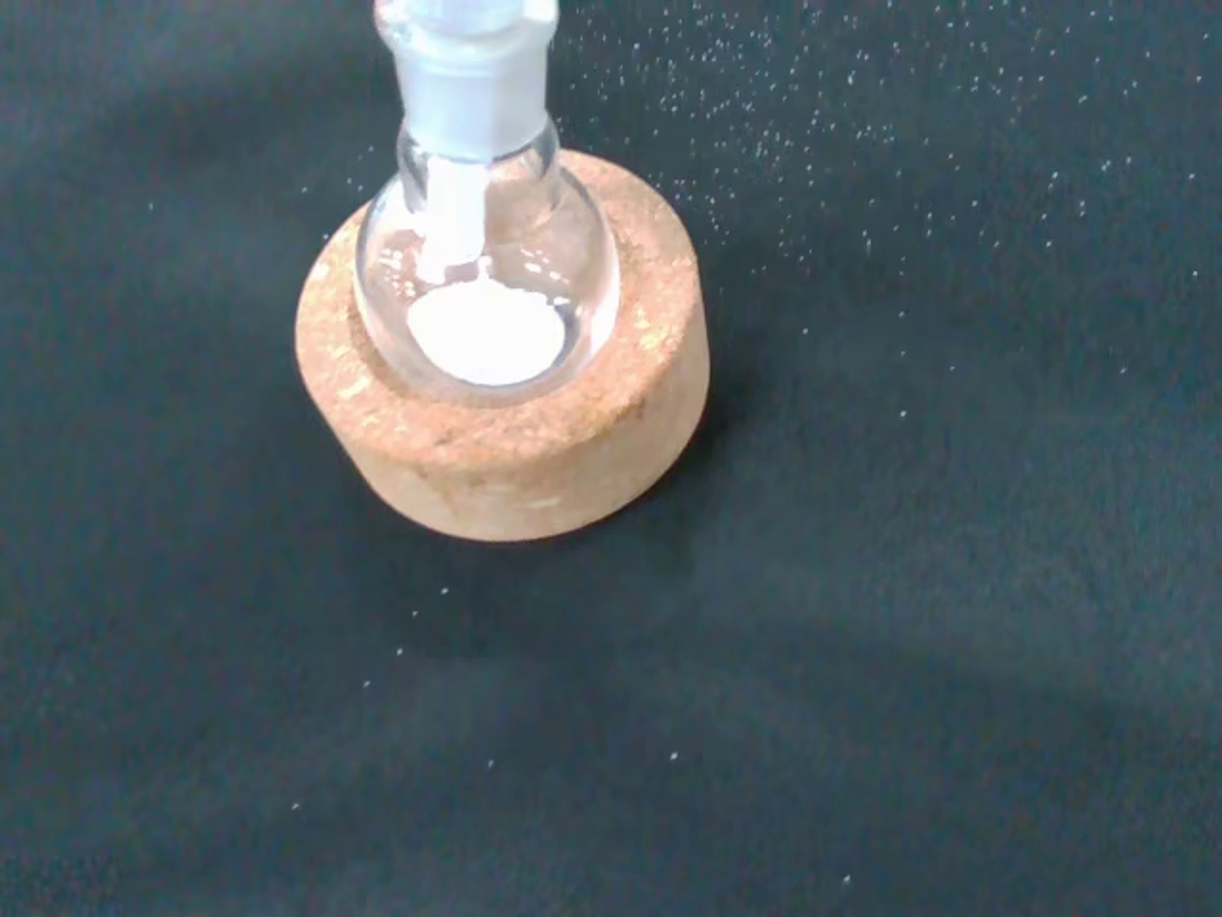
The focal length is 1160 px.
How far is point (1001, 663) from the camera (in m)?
0.201
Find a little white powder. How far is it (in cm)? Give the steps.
Location: (485, 333)
Edges: (422, 350), (557, 315)
Size in pixels = √((557 - 422)² + (350 - 315)²) = 139 px
Physical size ≈ 2.5 cm
Distance = focal length × physical size / size in pixels = 1160 × 2.5 / 139 = 20.9 cm
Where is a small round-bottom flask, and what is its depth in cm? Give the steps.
Location: (485, 247)
Edges: (373, 202), (596, 202)
Size in pixels = 596 - 373 = 223 px
Physical size ≈ 4.0 cm
Distance = focal length × physical size / size in pixels = 1160 × 4.0 / 223 = 20.8 cm
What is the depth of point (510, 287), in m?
0.204
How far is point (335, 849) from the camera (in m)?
0.199
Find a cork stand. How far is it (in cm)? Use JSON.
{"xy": [545, 467], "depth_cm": 20.5}
